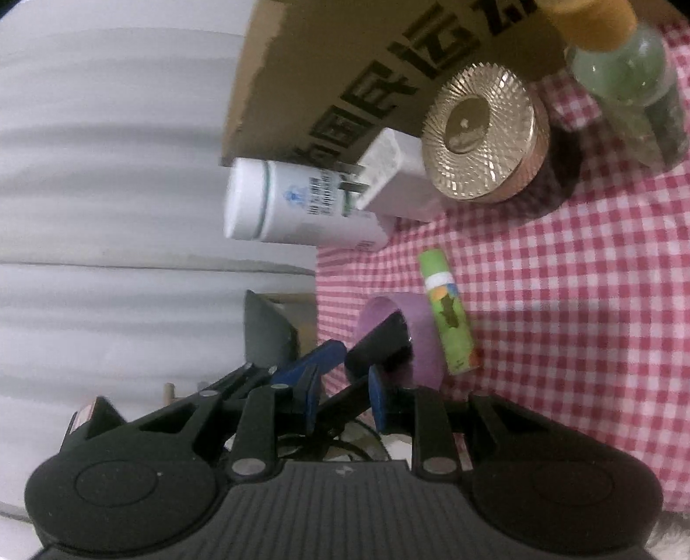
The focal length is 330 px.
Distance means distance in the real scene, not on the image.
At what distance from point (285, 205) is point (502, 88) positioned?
130 millimetres

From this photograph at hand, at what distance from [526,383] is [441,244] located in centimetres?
8.7

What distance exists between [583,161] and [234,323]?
3.432 ft

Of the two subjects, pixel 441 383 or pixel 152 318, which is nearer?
pixel 441 383

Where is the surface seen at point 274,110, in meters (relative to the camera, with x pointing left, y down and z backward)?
(0.035, -0.085, -0.146)

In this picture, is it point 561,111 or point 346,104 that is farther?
point 346,104

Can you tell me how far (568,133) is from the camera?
0.328ft

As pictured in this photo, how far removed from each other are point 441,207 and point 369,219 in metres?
0.05

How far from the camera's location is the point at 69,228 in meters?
0.78

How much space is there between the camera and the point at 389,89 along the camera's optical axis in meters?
0.13

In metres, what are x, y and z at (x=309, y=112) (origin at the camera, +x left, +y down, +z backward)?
(0.018, -0.085, -0.150)

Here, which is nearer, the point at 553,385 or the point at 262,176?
the point at 553,385

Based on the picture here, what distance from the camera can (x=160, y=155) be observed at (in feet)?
2.99

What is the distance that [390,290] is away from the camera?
0.722ft

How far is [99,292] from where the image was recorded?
81.8 centimetres

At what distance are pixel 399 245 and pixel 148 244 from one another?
3.168 feet

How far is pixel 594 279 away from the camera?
0.313 feet

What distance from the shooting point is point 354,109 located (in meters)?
0.15

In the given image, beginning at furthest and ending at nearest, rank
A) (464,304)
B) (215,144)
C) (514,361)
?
(215,144) > (464,304) > (514,361)

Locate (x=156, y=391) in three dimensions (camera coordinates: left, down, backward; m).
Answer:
(0.617, 0.359, -0.898)

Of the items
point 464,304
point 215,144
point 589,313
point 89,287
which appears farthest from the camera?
point 215,144

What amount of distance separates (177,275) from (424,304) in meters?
0.95

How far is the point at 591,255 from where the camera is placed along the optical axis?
9.7 cm
